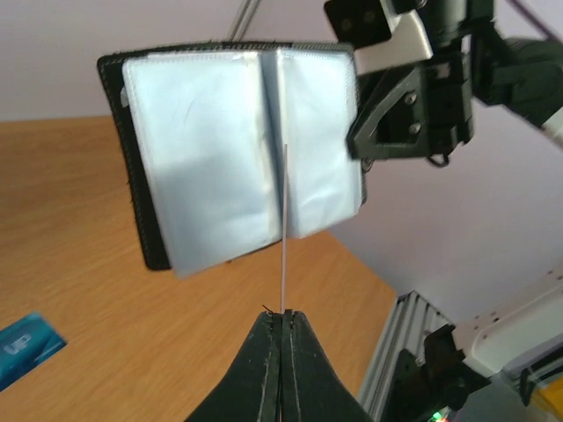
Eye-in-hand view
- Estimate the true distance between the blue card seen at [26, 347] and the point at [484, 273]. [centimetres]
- 81.0 cm
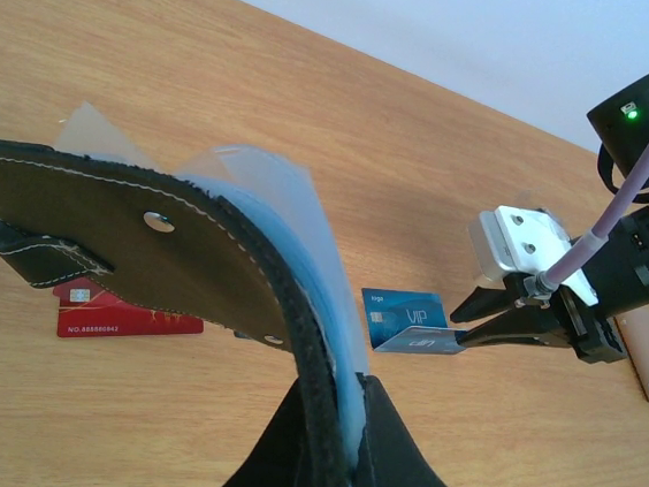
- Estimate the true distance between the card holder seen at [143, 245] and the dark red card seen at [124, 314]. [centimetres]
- 19.5 cm
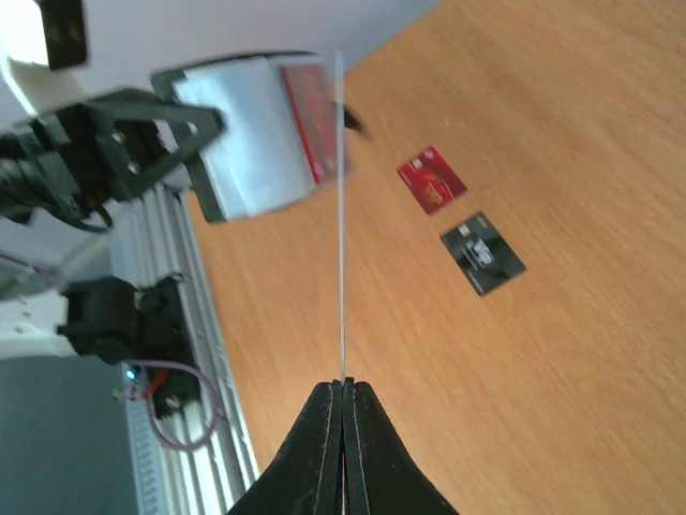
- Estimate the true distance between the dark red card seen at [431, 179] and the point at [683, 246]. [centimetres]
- 25.0 cm
